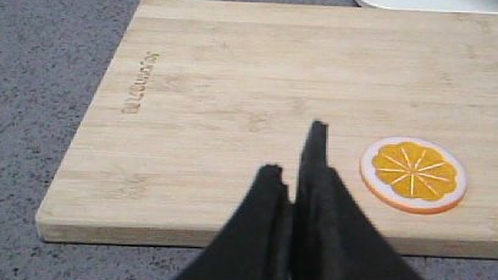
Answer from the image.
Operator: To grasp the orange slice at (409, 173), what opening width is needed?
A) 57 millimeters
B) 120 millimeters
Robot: A)
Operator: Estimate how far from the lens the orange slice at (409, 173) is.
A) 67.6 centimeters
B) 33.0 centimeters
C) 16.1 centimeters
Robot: B)
